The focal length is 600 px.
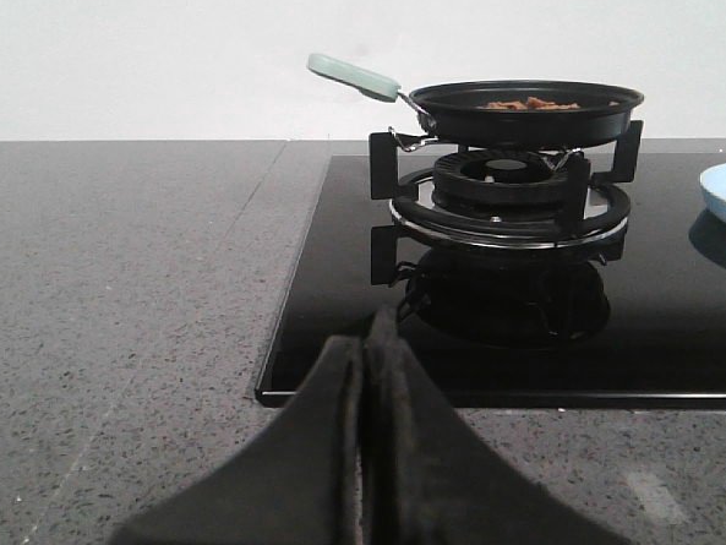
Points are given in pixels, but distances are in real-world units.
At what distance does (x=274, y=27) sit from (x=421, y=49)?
0.547 ft

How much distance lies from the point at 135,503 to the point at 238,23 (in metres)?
0.578

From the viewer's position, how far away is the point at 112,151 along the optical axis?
0.672m

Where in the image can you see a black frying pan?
[525,109]

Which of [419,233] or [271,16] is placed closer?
[419,233]

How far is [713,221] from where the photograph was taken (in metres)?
0.436

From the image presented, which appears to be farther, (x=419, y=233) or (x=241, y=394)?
(x=419, y=233)

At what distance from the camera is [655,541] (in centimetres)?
19.1

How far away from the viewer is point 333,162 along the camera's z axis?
1.998 ft

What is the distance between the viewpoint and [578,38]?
661 millimetres

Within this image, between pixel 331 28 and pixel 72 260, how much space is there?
40.4cm

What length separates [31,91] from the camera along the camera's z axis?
699mm

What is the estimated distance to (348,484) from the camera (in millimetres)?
78

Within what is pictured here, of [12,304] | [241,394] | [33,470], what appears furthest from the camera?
[12,304]

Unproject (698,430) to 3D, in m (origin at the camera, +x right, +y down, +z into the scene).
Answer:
(0.131, 0.062, 0.238)

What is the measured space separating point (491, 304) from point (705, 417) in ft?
0.369

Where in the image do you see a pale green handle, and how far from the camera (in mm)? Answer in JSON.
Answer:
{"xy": [351, 78], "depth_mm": 385}

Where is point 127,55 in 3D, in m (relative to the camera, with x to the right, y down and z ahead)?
(-0.267, -0.246, 0.680)

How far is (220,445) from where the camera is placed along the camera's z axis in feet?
0.771
